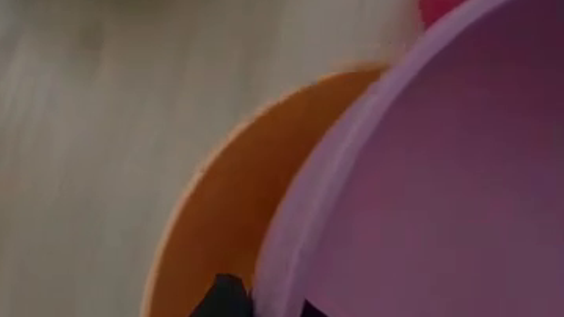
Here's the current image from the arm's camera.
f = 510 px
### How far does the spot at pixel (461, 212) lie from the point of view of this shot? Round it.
13 centimetres

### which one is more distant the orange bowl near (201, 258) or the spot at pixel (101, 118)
the spot at pixel (101, 118)

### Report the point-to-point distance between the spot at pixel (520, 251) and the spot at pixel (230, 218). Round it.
8 centimetres

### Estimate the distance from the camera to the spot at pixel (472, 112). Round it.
12 centimetres

